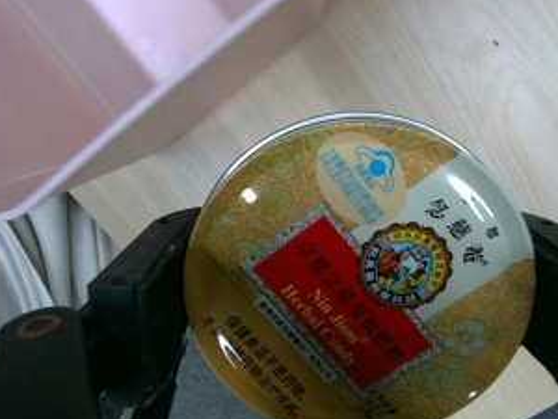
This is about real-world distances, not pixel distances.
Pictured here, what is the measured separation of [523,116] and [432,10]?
0.269ft

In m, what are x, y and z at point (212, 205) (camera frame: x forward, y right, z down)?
(0.071, -0.011, -0.001)

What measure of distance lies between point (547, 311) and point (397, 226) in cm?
3.3

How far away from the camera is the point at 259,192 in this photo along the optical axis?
68mm

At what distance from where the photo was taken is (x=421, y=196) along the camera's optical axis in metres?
0.064

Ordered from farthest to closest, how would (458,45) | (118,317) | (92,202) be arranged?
(92,202) > (458,45) > (118,317)

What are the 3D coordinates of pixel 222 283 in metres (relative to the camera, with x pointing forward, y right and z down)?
(0.073, -0.010, 0.013)

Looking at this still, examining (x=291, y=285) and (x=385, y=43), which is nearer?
(x=291, y=285)

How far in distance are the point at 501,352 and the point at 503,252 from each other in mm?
19

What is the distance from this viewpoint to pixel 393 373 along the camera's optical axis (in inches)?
2.87

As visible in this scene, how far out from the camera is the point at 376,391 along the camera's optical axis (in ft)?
0.244

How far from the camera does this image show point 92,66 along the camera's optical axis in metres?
0.243

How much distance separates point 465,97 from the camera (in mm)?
228

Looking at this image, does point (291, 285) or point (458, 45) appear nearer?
point (291, 285)

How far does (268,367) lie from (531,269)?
0.050 m

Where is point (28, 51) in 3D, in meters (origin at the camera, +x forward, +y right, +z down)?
(0.244, -0.144, -0.092)

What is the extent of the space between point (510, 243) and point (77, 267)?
1.162ft

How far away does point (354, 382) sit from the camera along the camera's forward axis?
7.4 centimetres

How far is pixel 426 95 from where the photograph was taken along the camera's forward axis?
23.0 centimetres

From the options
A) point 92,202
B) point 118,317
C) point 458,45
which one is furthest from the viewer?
point 92,202

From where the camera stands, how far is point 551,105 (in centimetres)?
22.4

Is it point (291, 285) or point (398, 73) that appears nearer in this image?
point (291, 285)

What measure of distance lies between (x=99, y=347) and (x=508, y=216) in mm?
69
